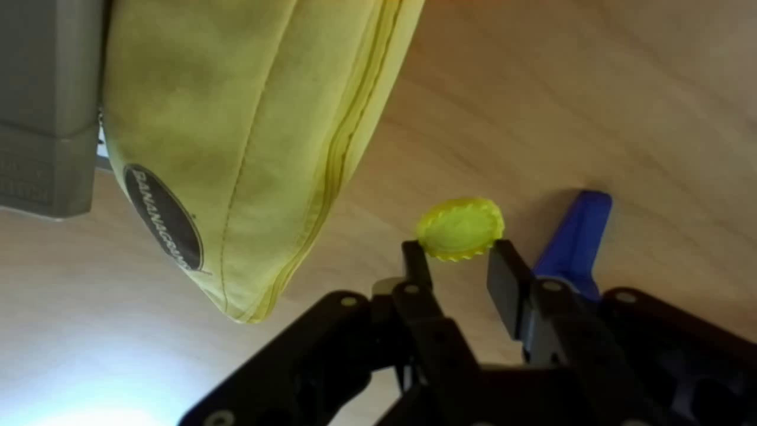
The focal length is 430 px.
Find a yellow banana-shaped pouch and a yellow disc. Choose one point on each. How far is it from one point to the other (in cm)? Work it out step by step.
Yellow banana-shaped pouch: pixel (254, 136), depth ≈ 13.9 cm
Yellow disc: pixel (462, 228), depth ≈ 15.9 cm
Difference across the image ≈ 7.6 cm
Depth difference = 15.9 − 13.9 = 2.0 cm
Total distance = √(difference across the image² + depth difference²) = √(7.6² + 2.0²) = 7.9 cm
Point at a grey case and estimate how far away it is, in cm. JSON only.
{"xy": [47, 106], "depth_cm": 12.4}
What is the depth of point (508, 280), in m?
0.143
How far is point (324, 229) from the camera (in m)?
0.222
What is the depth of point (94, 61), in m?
0.133
